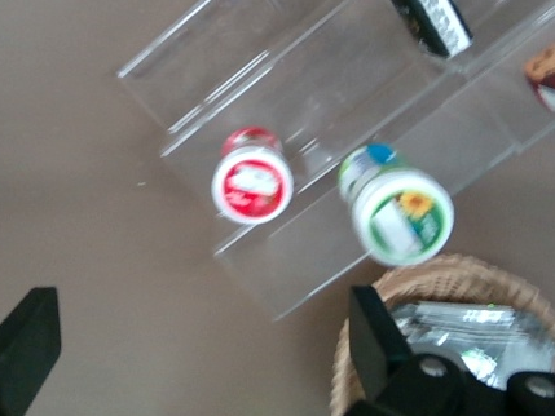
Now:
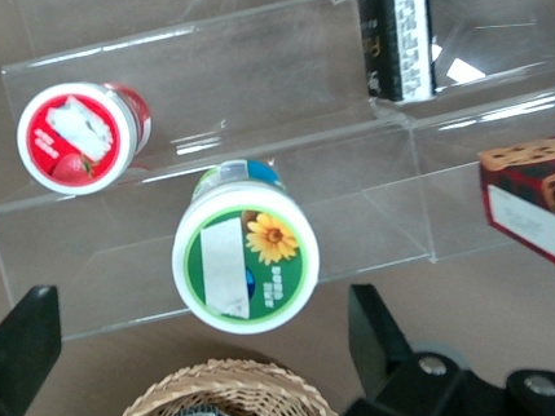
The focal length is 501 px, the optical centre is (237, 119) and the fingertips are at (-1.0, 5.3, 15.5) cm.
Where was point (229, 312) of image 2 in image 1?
[409, 253]
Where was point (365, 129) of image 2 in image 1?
[434, 87]
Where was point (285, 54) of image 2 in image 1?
[348, 50]
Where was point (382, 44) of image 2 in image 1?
[419, 23]
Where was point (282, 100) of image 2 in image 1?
[361, 81]
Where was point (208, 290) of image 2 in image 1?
[392, 247]
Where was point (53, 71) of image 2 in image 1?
[195, 140]
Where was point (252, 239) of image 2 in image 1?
[404, 209]
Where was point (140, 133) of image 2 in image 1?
[287, 162]
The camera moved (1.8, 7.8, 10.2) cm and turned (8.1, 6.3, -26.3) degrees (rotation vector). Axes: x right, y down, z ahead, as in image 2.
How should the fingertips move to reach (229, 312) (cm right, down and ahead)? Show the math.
In image 1: (409, 253)
Lens distortion: small
Without the rotation = (409, 253) rotated by (-8.1, -6.3, 26.3) degrees = (264, 379)
Shift in y = 379 − 312 = 67 px
Pixels from centre = 379 − 119 = 260 px
Depth = (focal length × move down − pixels from centre × move ahead) ÷ shift = (501 × 7.8 − 260 × 10.2) ÷ 67 = (3907.8 − 2652) ÷ 67 = 1255.8 ÷ 67 = 18.7 cm
Right of the camera = (x − centre x) × depth ÷ focal length = (229 − 237) × 18.7 ÷ 501 = -0.3 cm
Down from the camera = (y − centre y) × depth ÷ focal length = (312 − 119) × 18.7 ÷ 501 = 7.2 cm
From the fingertips = (right, down, depth) − fingertips = (-0.3, 7.2, 18.7) − (-1.0, 5.3, 15.5) = (0.7, 1.9, 3.2) cm
Between the fingers? no
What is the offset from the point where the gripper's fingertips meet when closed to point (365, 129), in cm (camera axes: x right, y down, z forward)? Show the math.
In image 1: (434, 87)
Lens distortion: small
Without the rotation = (434, 87) rotated by (-8.1, -6.3, 26.3) degrees = (355, 232)
Shift in y = 232 − 129 = 103 px
Pixels from centre = 232 − 119 = 113 px
Depth = (focal length × move down − pixels from centre × move ahead) ÷ shift = (501 × 7.8 − 113 × 10.2) ÷ 103 = (3907.8 − 1152.6) ÷ 103 = 2755.2 ÷ 103 = 26.7 cm
Right of the camera = (x − centre x) × depth ÷ focal length = (365 − 237) × 26.7 ÷ 501 = 6.8 cm
Down from the camera = (y − centre y) × depth ÷ focal length = (129 − 119) × 26.7 ÷ 501 = 0.5 cm
From the fingertips = (right, down, depth) − fingertips = (6.8, 0.5, 26.7) − (-1.0, 5.3, 15.5) = (7.8, -4.8, 11.2) cm
Between the fingers? no
